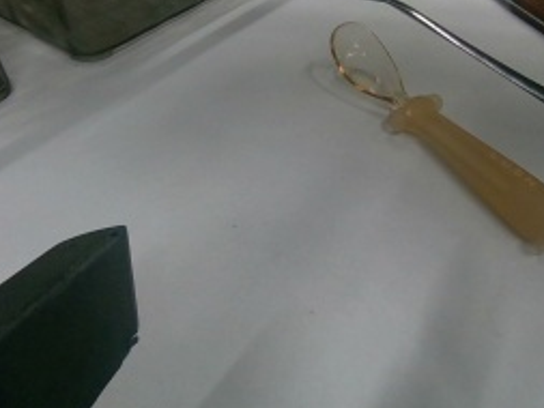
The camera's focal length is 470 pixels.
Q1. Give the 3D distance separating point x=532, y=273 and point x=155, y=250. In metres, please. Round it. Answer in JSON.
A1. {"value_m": 0.13}

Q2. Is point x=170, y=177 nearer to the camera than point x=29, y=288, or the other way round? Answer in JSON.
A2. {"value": "point x=29, y=288"}

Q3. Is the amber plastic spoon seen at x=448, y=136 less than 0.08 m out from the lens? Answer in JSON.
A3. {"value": false}

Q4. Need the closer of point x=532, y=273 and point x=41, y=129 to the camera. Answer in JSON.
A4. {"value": "point x=532, y=273"}

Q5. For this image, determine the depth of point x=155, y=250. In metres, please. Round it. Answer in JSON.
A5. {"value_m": 0.15}

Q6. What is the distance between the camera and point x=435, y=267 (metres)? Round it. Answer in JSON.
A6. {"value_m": 0.15}

